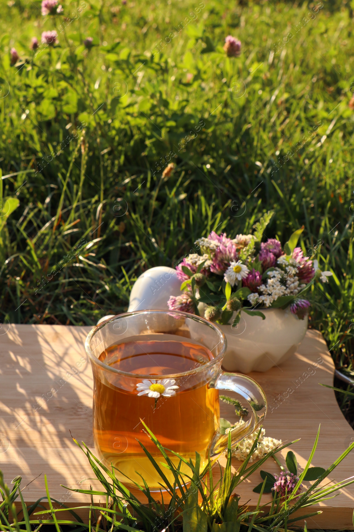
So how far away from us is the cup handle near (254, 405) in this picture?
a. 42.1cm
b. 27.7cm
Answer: a
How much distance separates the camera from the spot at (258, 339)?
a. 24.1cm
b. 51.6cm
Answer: b
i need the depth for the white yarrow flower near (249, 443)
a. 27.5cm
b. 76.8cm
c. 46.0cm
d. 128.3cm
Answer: c
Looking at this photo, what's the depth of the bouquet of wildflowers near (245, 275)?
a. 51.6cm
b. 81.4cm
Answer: a
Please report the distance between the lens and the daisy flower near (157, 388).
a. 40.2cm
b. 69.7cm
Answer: a
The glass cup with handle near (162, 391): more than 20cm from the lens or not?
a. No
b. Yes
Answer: b
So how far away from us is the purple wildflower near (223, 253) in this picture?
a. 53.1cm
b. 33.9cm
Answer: a
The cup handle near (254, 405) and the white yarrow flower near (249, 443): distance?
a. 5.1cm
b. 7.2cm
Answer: a
